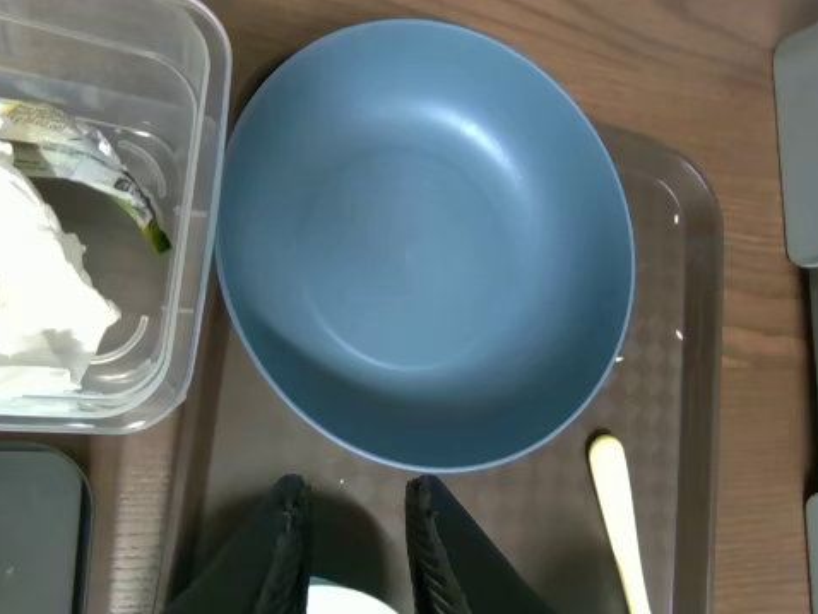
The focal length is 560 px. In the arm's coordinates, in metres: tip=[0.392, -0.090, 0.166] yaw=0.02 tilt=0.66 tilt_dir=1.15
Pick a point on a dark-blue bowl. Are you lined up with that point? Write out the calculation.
Dark-blue bowl: at (428, 253)
Going straight down, the gripper lands at: (233, 424)
Error right in the image ≈ 0.097 m
Error up in the image ≈ 0.087 m
Image right, in the arm's axes = (cos(yaw), sin(yaw)) = (cos(0.02), sin(0.02)) = (1.000, 0.020)
Image up, in the arm's axes = (-sin(yaw), cos(yaw)) = (-0.020, 1.000)
Move = error right × image right + error up × image up = 0.097 × (1.000, 0.020) + 0.087 × (-0.020, 1.000) = (0.095, 0.089) m
Goal = tip + move = (0.392, -0.090) + (0.095, 0.089) = (0.487, -0.001) m
Length of the move = √(0.095² + 0.089²) = 0.130 m
Lined up (within 0.02 m)? 0.130 ≥ 0.02, so no
